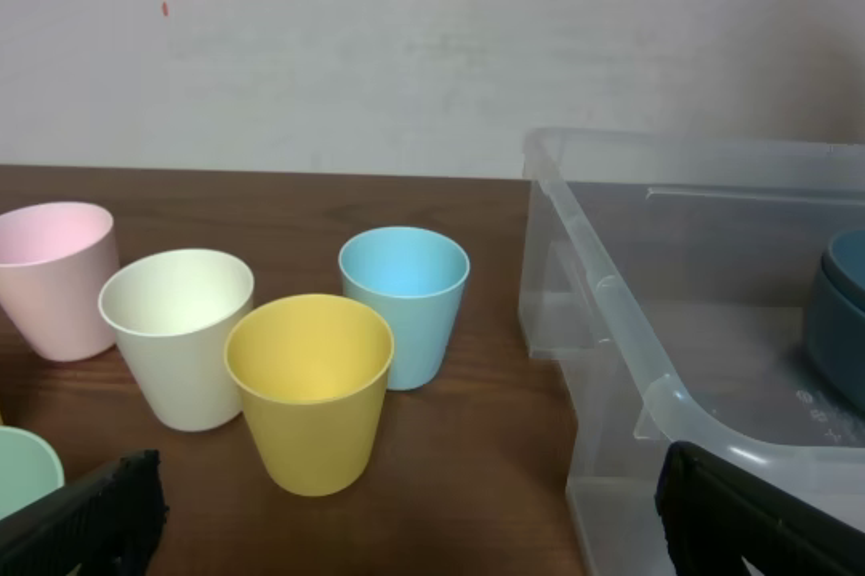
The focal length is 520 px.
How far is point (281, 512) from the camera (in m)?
0.261
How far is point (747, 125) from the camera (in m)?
0.584
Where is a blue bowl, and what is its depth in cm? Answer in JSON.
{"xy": [857, 352], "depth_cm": 30.6}
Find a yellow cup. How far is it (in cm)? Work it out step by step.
Pixel: (309, 346)
Edges: (291, 299), (353, 479)
Size in pixels = sqrt((353 - 291)**2 + (479 - 299)**2) = 190 px
Physical size ~ 9.9 cm
Depth = focal length * physical size / size in pixels = 520 * 9.9 / 190 = 27.1 cm
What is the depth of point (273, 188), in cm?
56.5
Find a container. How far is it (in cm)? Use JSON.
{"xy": [683, 226], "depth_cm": 37.6}
